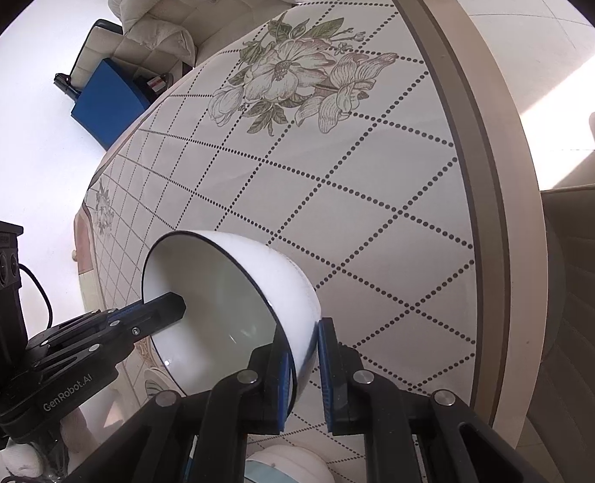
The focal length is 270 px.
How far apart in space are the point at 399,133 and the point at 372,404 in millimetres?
155

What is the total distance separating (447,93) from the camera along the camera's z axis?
5.15 inches

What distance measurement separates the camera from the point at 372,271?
17.5 centimetres

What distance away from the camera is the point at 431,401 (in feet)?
0.206

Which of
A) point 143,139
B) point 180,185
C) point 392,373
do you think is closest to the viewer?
point 392,373

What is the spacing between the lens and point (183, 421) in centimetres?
6.1

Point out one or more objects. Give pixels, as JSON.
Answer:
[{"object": "bowl", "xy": [258, 291]}]

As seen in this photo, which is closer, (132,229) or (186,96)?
(186,96)

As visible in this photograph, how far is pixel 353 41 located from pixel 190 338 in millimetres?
248

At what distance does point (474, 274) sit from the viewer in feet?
0.448

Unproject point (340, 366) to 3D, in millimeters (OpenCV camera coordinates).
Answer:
(15, 43, 84)

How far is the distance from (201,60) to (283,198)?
32.50 inches

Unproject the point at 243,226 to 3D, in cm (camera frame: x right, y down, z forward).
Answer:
(-4.9, -1.4, 23.7)

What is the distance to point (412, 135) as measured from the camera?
0.491 ft

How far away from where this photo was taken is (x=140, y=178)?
1.169ft

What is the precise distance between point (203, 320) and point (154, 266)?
0.049 meters

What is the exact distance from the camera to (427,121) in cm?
14.2

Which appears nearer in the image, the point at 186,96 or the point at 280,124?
the point at 280,124
